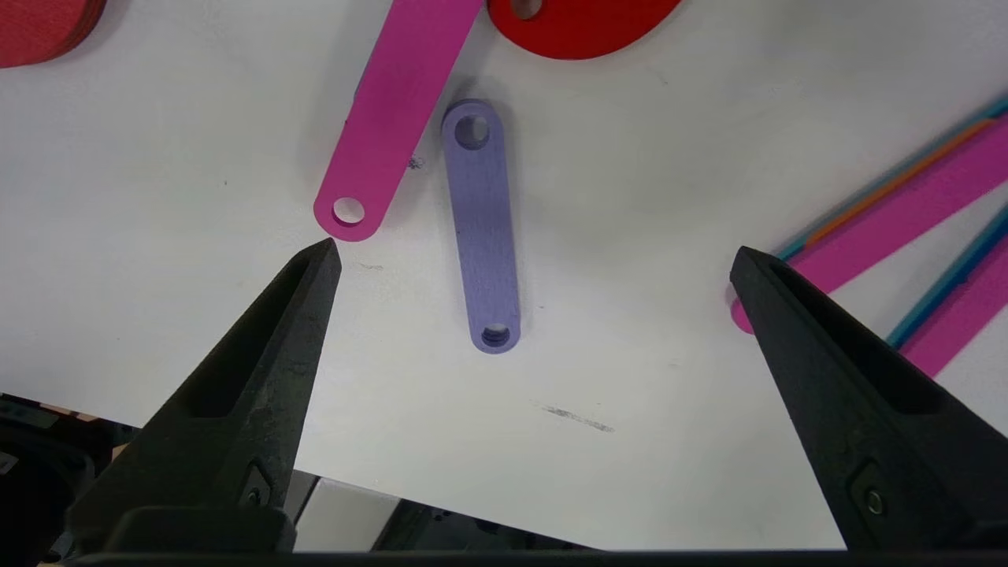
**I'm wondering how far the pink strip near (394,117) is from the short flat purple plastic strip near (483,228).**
43 millimetres

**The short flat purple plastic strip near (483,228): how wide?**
18 millimetres

